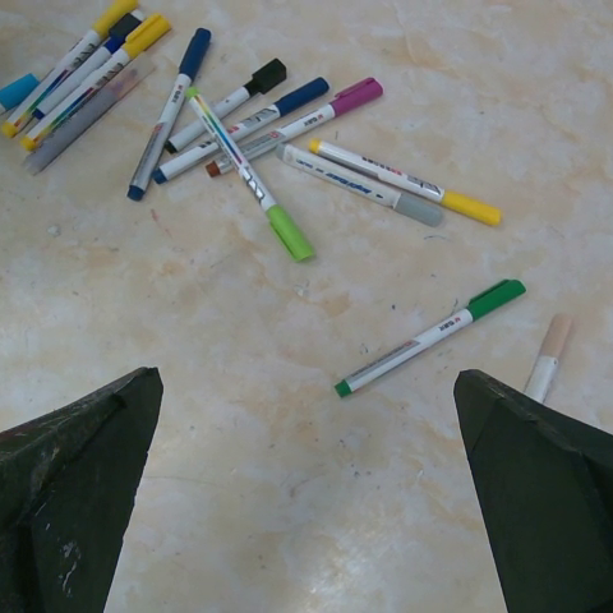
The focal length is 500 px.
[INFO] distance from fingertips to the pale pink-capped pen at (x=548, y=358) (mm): 231
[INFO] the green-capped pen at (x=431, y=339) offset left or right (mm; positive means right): +74
